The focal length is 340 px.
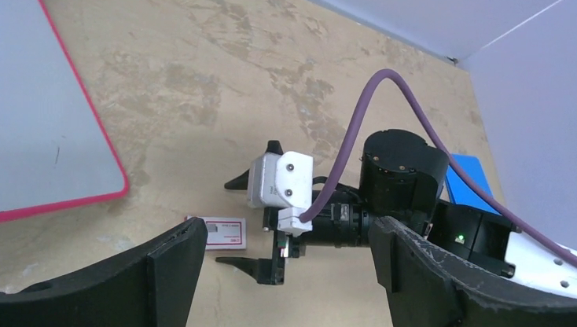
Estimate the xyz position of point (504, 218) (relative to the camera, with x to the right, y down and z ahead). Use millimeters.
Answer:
(192, 49, 286)

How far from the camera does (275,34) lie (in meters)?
0.560

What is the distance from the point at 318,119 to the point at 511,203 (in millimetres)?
562

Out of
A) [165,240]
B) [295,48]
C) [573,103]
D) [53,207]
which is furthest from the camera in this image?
[573,103]

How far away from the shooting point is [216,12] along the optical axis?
513 millimetres

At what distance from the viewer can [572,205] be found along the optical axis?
2.166 ft

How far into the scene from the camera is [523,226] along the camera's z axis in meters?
0.276

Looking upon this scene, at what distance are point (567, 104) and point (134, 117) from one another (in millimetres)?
836

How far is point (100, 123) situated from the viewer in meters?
0.365

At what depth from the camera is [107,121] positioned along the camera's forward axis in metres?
0.383

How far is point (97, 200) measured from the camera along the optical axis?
0.991 feet

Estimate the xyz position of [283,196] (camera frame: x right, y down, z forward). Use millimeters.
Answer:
(-3, 24, 247)

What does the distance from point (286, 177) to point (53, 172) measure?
0.576 feet

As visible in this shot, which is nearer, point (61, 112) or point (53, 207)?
point (53, 207)

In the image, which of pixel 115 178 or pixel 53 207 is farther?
pixel 115 178

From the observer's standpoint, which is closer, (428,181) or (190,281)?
(190,281)

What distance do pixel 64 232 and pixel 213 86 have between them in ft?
0.801

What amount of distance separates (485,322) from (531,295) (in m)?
0.014

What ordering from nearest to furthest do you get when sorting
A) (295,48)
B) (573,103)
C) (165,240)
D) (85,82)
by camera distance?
(165,240) → (85,82) → (295,48) → (573,103)

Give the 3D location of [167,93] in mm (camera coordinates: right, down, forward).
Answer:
(-149, -87, 430)

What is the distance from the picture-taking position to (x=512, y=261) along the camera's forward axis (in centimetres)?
25.8

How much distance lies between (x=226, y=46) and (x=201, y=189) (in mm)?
221

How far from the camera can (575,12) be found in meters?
0.693
